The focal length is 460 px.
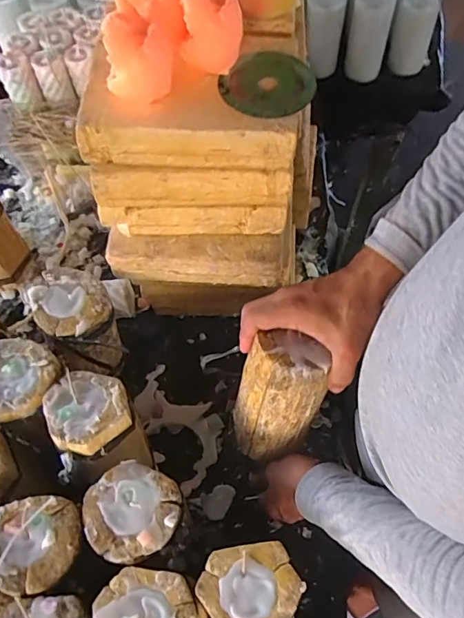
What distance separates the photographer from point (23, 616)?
36.3 cm

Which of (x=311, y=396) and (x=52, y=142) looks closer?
(x=311, y=396)

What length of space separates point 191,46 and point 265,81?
7.7cm

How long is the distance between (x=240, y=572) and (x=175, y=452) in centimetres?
23.5

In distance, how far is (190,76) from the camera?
0.503 m

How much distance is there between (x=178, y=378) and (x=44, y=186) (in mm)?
416

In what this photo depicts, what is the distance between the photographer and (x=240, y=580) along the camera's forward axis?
373 mm

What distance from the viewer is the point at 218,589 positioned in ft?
1.214

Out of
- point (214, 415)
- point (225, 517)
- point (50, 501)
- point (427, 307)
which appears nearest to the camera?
point (427, 307)

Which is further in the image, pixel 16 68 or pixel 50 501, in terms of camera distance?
pixel 16 68

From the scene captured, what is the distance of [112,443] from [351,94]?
85.9 cm

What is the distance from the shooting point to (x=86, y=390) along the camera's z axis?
0.482 meters

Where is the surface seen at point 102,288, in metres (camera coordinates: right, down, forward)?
(-0.149, -0.013, 0.555)

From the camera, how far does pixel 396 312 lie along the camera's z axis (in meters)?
0.335

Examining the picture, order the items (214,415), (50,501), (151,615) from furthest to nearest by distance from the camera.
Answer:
(214,415) → (50,501) → (151,615)

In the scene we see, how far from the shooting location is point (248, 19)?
0.556 meters

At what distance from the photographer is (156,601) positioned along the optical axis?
0.366 meters

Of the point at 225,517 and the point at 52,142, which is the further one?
the point at 52,142

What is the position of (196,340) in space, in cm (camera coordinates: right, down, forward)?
(-5.1, 6.0, 68.9)

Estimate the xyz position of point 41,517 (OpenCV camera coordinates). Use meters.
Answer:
(-0.181, 0.202, 0.411)

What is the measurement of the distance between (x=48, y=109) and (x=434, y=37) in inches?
28.14

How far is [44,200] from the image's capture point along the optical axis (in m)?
0.828

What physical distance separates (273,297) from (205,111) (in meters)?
0.186
